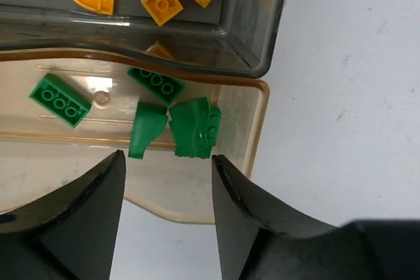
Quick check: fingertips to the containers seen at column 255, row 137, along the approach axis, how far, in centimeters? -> 1.0 centimeters or so.
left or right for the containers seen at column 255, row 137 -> My answer: right.
